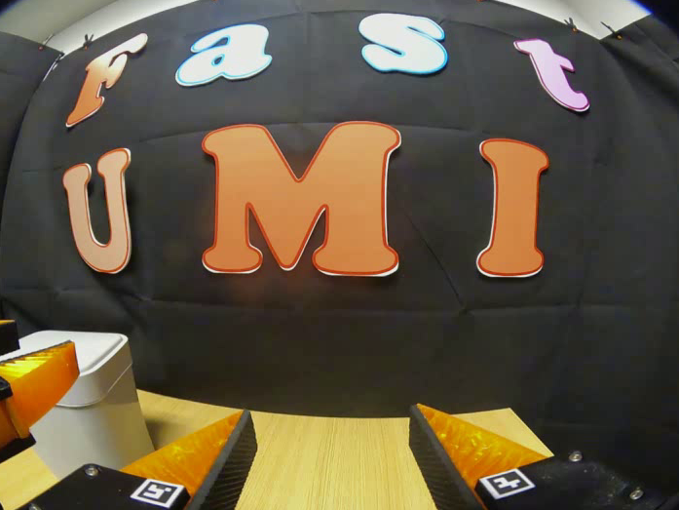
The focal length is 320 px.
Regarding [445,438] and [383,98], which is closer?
[445,438]

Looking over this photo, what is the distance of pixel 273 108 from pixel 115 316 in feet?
1.98

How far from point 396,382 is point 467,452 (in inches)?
20.44

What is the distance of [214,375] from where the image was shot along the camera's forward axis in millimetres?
575

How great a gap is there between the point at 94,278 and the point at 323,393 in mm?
587

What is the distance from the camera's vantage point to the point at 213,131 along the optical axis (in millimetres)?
523

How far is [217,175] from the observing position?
52.2cm

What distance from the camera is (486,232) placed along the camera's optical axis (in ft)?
1.70

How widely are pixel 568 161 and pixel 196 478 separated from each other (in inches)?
30.41

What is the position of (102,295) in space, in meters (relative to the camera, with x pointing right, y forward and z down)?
(-0.532, 0.546, 0.093)

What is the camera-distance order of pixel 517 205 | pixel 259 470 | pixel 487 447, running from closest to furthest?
pixel 487 447
pixel 259 470
pixel 517 205

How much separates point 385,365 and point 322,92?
1.992 ft

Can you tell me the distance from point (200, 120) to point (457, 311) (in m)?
0.66

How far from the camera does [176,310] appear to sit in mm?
553

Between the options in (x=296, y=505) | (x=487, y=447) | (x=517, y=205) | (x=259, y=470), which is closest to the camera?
(x=487, y=447)

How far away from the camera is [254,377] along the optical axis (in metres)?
0.57

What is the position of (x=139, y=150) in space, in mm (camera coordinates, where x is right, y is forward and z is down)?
(-419, 531, -265)

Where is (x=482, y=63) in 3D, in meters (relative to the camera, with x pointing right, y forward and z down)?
(0.329, 0.521, -0.496)

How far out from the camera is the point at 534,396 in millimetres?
551

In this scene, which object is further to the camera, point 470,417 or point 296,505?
point 470,417

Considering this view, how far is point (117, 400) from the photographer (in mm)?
292

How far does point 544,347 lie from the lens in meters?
0.54
